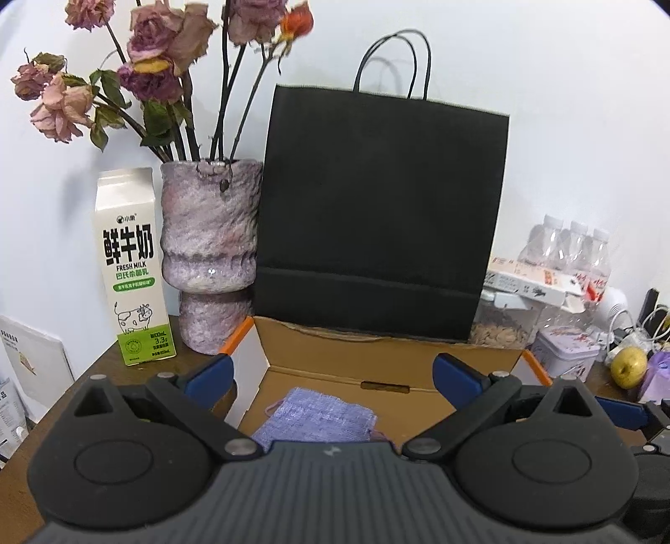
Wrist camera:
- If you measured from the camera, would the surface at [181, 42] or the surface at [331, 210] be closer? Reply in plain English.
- It's the surface at [181, 42].
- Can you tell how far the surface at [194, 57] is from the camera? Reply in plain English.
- I'd say 20.3 centimetres.
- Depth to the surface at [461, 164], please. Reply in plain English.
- It's roughly 28.1 centimetres from the lens.
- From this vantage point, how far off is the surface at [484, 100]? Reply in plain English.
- It's roughly 35.2 centimetres from the lens.
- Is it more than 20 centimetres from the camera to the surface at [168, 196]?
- Yes
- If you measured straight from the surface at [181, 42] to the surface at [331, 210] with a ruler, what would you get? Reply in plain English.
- approx 22.2 centimetres
